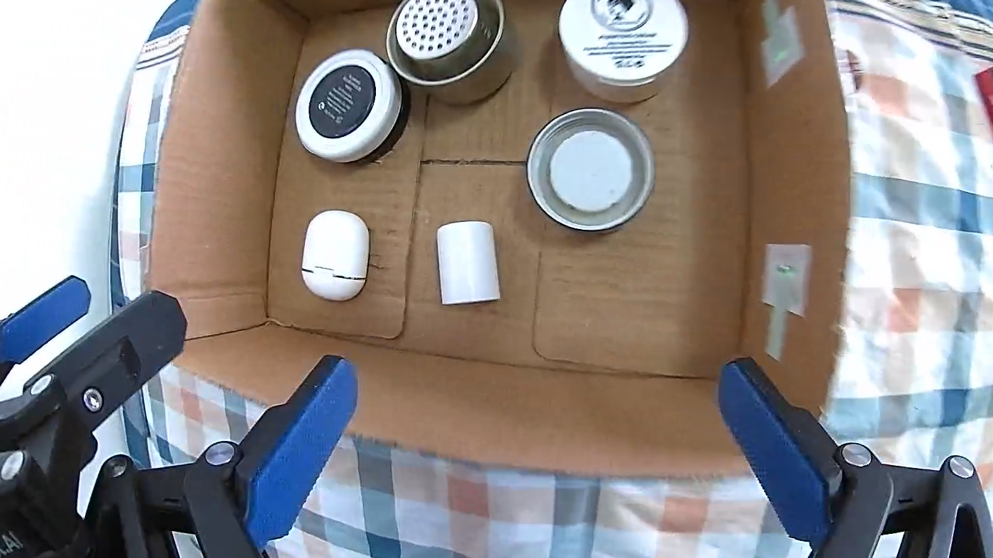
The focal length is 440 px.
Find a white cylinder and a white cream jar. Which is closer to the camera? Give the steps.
White cylinder: pixel (467, 271), depth ≈ 22.8 cm
White cream jar: pixel (623, 37), depth ≈ 20.4 cm
Compare the depths: 20.4 < 22.8
Closer to the camera: white cream jar
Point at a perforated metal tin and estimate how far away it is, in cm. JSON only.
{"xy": [445, 37], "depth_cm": 20.6}
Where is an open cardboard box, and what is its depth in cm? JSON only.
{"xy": [789, 149], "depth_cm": 17.6}
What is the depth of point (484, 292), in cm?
22.8
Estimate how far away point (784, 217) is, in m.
0.181
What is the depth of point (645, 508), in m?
0.232
